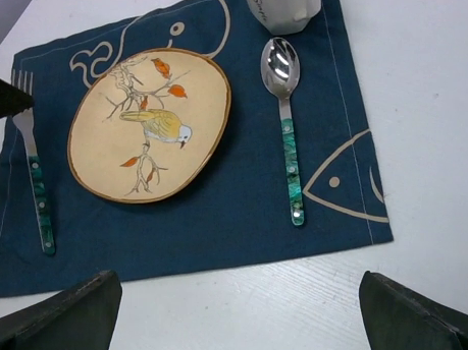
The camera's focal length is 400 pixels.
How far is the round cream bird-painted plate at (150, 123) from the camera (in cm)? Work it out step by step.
Physical size ≈ 19.4 cm
Edges: (111, 199), (185, 51)
Size in the image = sqrt((185 - 111)^2 + (199 - 51)^2) = 165 px
Distance = focal length * physical size / size in the image = 400 * 19.4 / 165 = 47.0 cm
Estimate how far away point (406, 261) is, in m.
0.345
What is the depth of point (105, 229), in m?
0.441
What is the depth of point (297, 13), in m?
0.417
